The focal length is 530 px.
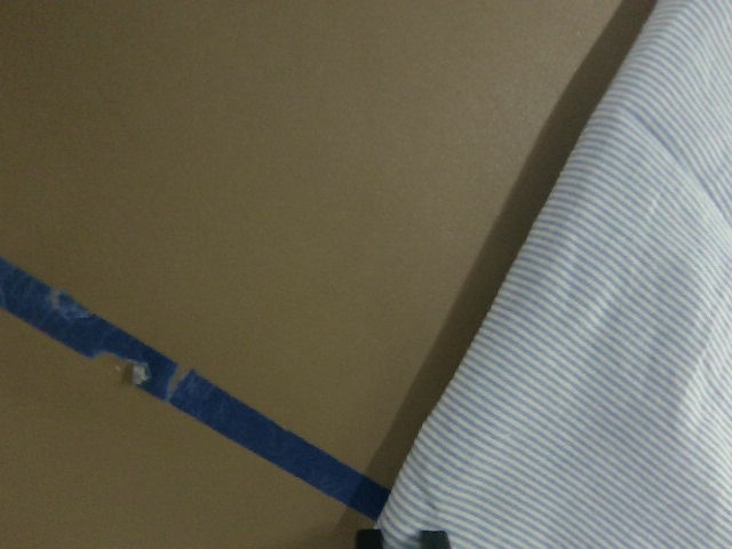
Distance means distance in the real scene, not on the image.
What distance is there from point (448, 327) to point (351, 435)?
0.044 m

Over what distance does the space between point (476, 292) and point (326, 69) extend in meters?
0.080

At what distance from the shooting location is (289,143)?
0.145 metres

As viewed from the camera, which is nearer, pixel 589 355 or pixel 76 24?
pixel 76 24

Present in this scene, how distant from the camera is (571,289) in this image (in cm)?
16.5

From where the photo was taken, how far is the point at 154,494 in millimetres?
139

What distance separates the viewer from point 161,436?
139mm

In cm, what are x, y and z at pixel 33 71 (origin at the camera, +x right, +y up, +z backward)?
(-7.8, 4.8, -12.4)

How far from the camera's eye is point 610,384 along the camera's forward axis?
0.564 feet

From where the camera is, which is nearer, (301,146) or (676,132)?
(301,146)

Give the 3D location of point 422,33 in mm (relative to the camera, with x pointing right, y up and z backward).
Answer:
(16, 71, -155)

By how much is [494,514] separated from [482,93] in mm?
128

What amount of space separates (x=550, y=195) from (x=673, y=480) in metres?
0.107

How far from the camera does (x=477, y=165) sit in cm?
16.4

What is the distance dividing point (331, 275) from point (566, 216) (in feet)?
0.249

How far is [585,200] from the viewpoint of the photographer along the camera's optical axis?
166 millimetres

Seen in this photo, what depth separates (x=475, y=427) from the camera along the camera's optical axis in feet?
0.516

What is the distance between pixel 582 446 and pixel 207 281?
4.98 inches

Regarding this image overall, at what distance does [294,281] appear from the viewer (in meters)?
0.148

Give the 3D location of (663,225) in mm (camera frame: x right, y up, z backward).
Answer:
(97, 17, -174)

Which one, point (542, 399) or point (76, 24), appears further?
point (542, 399)
